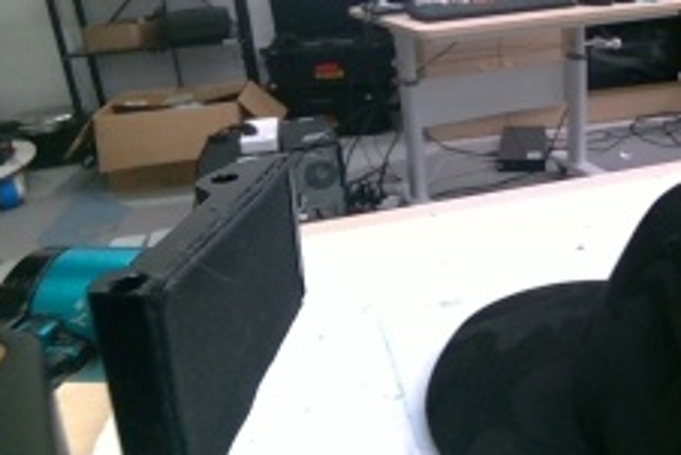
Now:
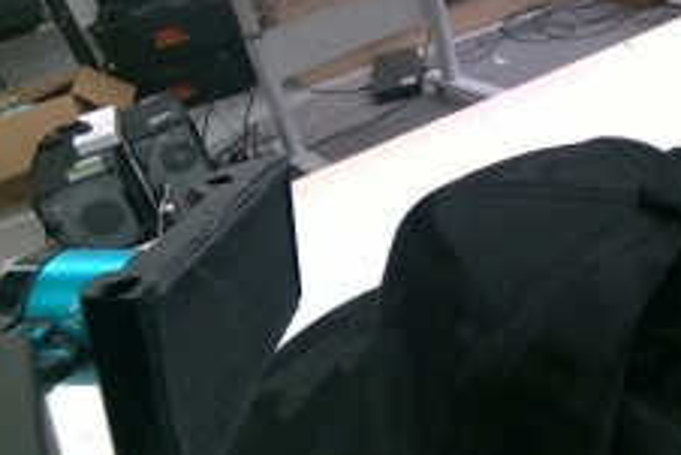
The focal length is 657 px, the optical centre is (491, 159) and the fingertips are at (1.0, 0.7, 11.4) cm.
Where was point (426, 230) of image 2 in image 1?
out of view
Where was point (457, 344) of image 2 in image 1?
out of view
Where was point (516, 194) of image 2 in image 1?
out of view
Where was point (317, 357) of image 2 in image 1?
[525, 315]
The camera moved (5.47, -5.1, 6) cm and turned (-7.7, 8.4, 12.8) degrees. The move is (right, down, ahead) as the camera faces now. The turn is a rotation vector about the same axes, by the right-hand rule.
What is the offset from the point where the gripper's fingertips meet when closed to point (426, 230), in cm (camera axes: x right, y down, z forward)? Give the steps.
Same point in image 1: out of view, so can't triangulate
Depth: about 18.8 cm
Right of the camera = (x - centre x) * depth / focal length = (426 - 491) * 18.8 / 657 = -1.9 cm
Down from the camera = (y - centre y) * depth / focal length = (230 - 159) * 18.8 / 657 = 2.0 cm
Offset = (right, down, depth) - fingertips = (-1.9, 2.0, 18.8) - (1.0, 0.7, 11.4) = (-2.9, 1.3, 7.4) cm
Between the fingers? no
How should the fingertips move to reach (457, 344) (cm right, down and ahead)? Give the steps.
Same point in image 1: out of view, so can't triangulate
Depth: about 15.2 cm
Right of the camera = (x - centre x) * depth / focal length = (457 - 491) * 15.2 / 657 = -0.8 cm
Down from the camera = (y - centre y) * depth / focal length = (344 - 159) * 15.2 / 657 = 4.3 cm
Offset = (right, down, depth) - fingertips = (-0.8, 4.3, 15.2) - (1.0, 0.7, 11.4) = (-1.8, 3.6, 3.8) cm
Between the fingers? no
